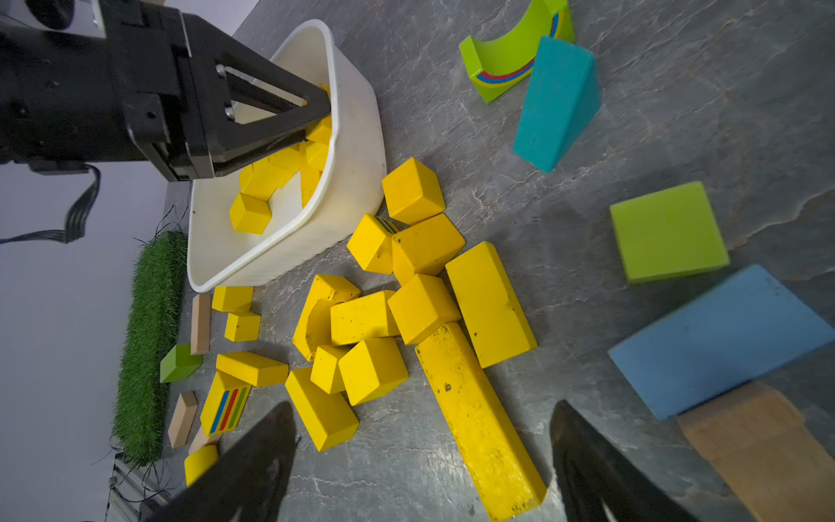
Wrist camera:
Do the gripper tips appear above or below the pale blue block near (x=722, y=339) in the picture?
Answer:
below
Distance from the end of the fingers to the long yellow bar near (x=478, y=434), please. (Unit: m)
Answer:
0.079 m
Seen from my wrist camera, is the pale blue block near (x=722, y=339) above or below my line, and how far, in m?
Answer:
up 0.012 m
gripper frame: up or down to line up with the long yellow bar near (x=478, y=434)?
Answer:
down
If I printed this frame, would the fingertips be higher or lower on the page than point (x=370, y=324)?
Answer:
lower
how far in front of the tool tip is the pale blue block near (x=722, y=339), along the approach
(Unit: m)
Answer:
0.023 m
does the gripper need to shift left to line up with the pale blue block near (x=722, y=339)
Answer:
no
